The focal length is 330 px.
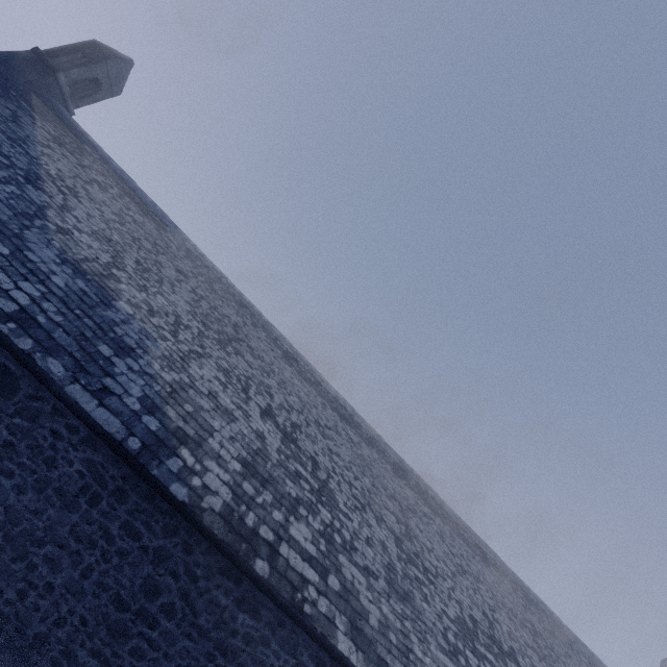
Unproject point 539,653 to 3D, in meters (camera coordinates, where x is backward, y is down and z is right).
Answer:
(-11.95, 11.48, 7.37)

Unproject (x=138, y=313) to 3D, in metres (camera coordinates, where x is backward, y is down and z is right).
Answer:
(-8.32, -0.51, -4.88)

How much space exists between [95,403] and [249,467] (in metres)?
3.36

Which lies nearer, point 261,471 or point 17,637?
point 17,637

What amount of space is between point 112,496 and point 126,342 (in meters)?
3.23

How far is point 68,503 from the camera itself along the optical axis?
5328 mm

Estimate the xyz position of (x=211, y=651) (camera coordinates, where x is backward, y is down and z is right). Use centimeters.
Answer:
(-549, 524, -202)

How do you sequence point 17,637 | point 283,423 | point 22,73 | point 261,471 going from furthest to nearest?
point 22,73 → point 283,423 → point 261,471 → point 17,637

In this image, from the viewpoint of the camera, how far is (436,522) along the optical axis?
532 inches

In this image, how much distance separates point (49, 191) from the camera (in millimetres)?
9055

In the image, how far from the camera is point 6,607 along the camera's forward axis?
4.75 meters

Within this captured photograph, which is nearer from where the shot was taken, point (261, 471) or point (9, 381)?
point (9, 381)

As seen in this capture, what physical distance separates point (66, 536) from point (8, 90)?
1451cm

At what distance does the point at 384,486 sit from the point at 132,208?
1373 cm

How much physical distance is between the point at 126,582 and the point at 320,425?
7.05 metres

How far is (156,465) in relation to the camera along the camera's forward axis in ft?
19.3

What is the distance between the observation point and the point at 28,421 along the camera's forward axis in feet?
17.8

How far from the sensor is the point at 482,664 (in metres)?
8.97

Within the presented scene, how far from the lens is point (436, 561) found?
11195mm

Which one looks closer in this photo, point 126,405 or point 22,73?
point 126,405

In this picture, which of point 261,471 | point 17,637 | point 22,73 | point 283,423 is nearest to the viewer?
point 17,637

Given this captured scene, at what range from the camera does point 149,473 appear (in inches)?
224

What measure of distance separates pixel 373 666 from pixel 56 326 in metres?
8.84
